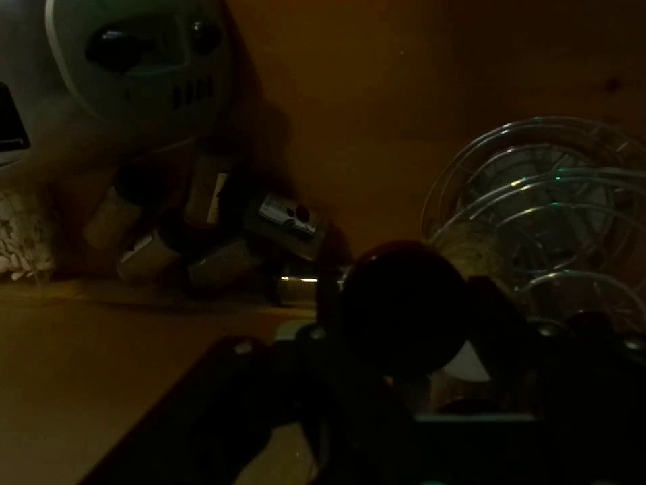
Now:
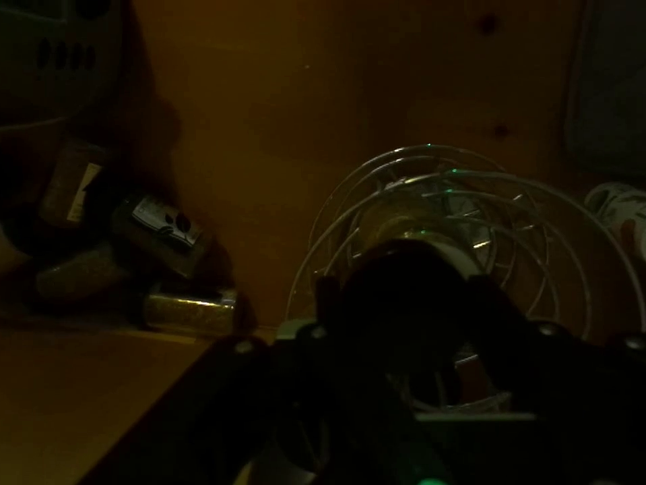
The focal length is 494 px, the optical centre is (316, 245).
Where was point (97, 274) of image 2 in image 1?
[236, 264]
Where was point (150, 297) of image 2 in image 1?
[282, 279]
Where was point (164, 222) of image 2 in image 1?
[286, 216]
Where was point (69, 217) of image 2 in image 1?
[208, 219]
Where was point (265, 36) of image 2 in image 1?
[358, 30]
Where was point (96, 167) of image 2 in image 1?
[224, 175]
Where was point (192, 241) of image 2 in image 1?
[312, 230]
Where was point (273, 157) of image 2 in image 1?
[377, 142]
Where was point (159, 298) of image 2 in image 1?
[290, 279]
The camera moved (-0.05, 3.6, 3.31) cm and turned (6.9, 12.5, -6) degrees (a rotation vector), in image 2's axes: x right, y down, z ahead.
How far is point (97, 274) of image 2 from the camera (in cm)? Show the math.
In image 1: (236, 264)
Lens distortion: small
With the camera's turn undone = (236, 264) rotated by (-6.9, -12.5, 6) degrees = (113, 312)
Parallax in y = 312 - 274 = 38 px
Pixels from centre = 312 - 245 = 67 px
Depth = (focal length * move down - pixels from centre * move ahead) / parallax = (494 * 3.6 - 67 * 3.31) / 38 = (1778.4 - 221.77) / 38 = 1556.63 / 38 = 41.0 cm
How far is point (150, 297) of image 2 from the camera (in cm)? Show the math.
In image 1: (282, 279)
Lens distortion: small
With the camera's turn undone = (282, 279) rotated by (-6.9, -12.5, 6) degrees = (162, 333)
Parallax in y = 333 - 297 = 36 px
Pixels from centre = 333 - 245 = 88 px
Depth = (focal length * move down - pixels from centre * move ahead) / parallax = (494 * 3.6 - 88 * 3.31) / 36 = (1778.4 - 291.28) / 36 = 1487.12 / 36 = 41.3 cm
